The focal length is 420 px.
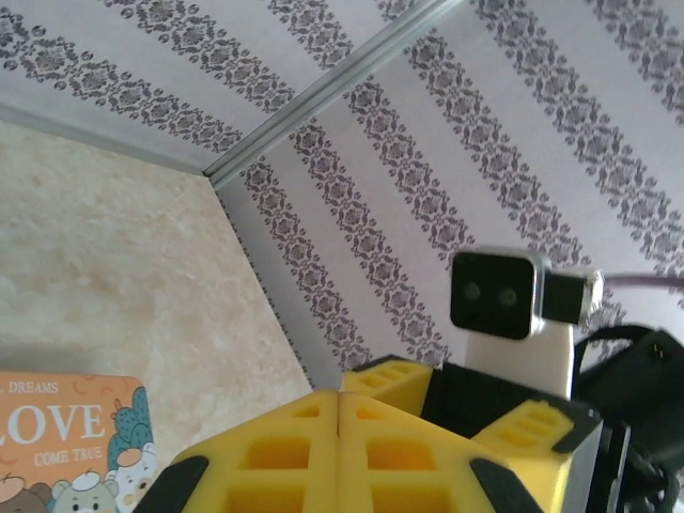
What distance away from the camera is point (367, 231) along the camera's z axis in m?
0.80

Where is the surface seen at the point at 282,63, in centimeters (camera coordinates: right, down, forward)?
(-8.9, -33.4, 71.2)

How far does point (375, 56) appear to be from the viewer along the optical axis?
771mm

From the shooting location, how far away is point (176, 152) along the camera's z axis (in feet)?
2.57

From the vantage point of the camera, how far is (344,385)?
178mm

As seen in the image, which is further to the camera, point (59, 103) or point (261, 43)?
point (261, 43)

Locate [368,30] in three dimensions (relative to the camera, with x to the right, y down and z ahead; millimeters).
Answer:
(59, -406, 738)

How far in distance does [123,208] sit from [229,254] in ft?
0.71

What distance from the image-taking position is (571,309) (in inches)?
7.68

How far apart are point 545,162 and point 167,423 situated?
0.67m

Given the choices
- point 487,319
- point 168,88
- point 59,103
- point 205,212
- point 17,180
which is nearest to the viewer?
point 487,319

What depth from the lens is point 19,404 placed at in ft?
0.92

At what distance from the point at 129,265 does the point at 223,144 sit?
38.7cm

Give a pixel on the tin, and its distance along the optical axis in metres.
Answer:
[64, 438], 0.292 metres

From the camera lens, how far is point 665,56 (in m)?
0.63

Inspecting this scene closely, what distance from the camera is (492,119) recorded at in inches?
28.25

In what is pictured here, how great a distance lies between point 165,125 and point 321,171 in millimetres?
292

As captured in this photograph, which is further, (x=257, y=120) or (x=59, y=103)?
(x=257, y=120)
